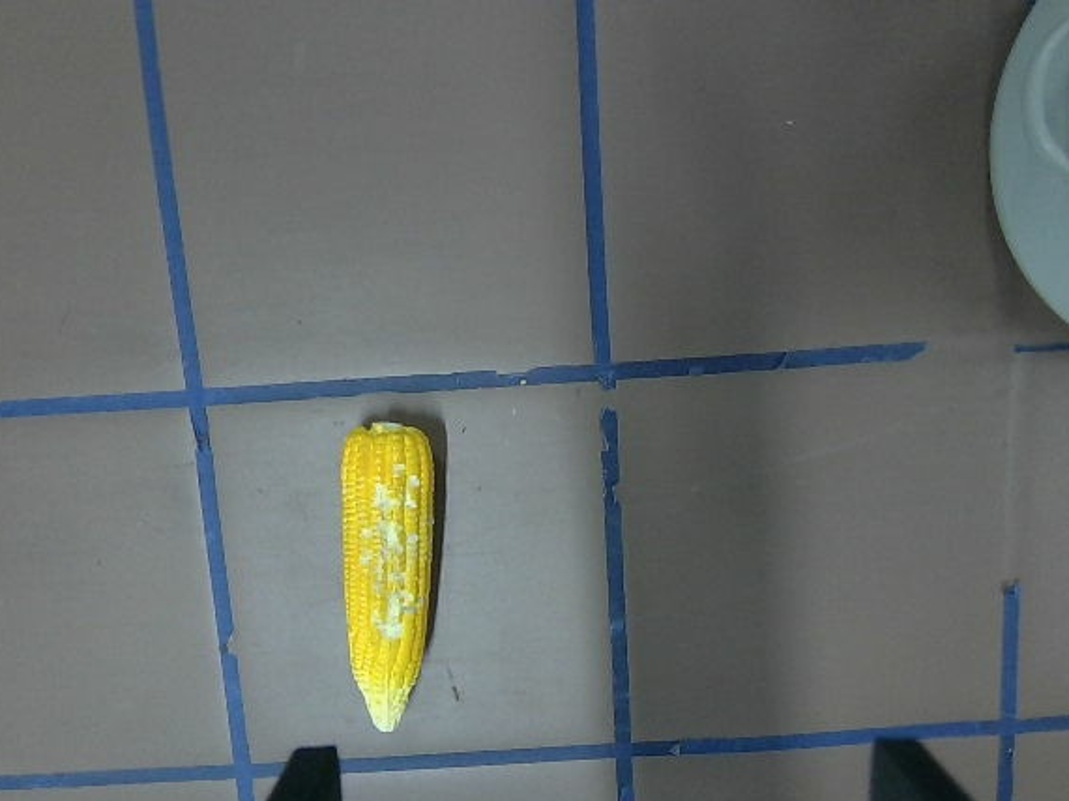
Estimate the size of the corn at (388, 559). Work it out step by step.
Actual size: about 18.4 cm
Opposite edges: (388, 423), (388, 732)
Apparent size = 732 - 423 = 309 px
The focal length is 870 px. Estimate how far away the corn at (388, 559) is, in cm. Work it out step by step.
Depth = focal length * actual size / apparent size = 870 * 18.4 / 309 = 51.8 cm
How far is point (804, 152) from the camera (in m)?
0.480
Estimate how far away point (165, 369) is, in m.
0.504
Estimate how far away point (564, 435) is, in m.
0.510
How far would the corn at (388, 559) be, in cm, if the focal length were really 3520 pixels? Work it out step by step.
Depth = focal length * actual size / apparent size = 3520 * 18.4 / 309 = 209.6 cm
